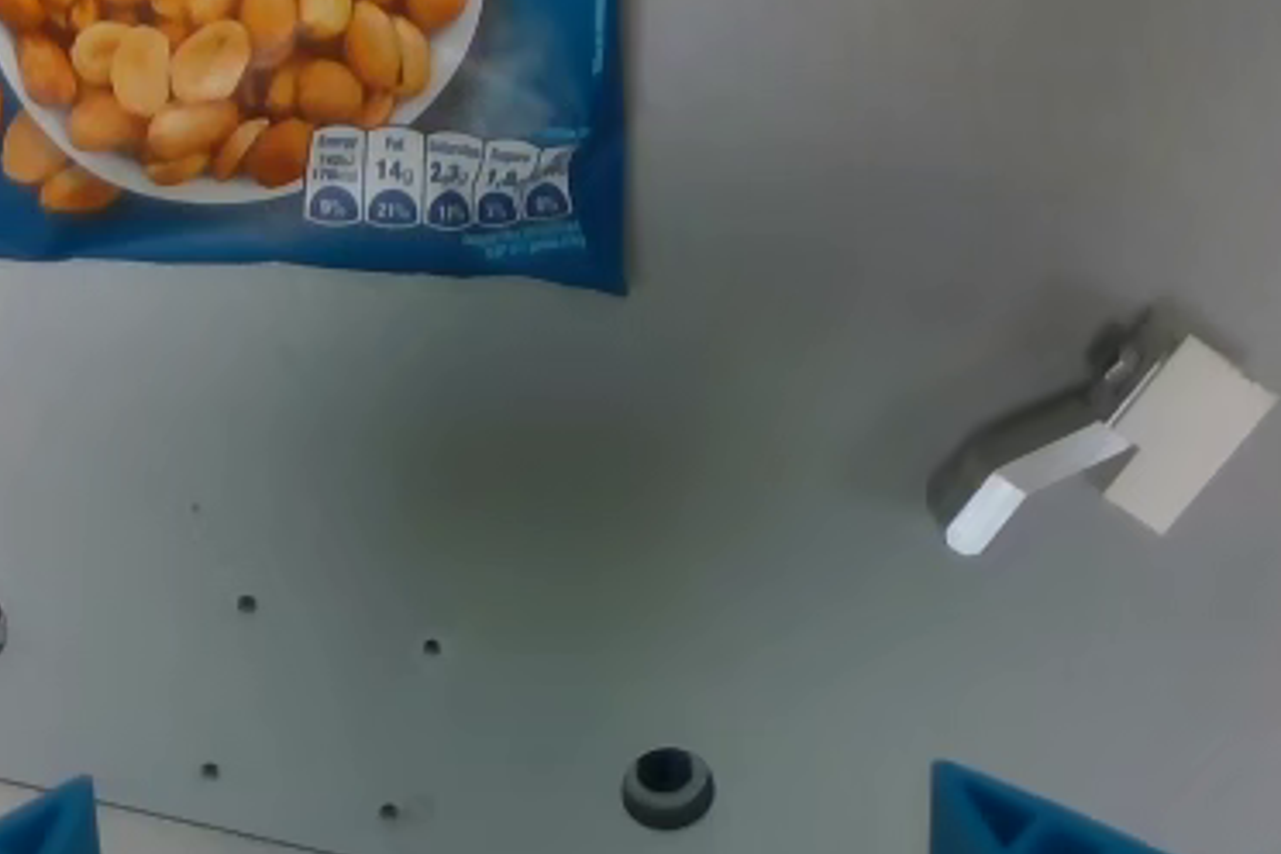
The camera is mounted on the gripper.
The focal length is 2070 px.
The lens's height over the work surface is 0.362 m.
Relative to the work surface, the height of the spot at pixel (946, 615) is 0.000 m.
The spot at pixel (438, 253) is 0.024 m above the work surface.
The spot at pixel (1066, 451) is 0.018 m above the work surface.
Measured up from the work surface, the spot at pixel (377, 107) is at 0.023 m.
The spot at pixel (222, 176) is 0.022 m above the work surface.
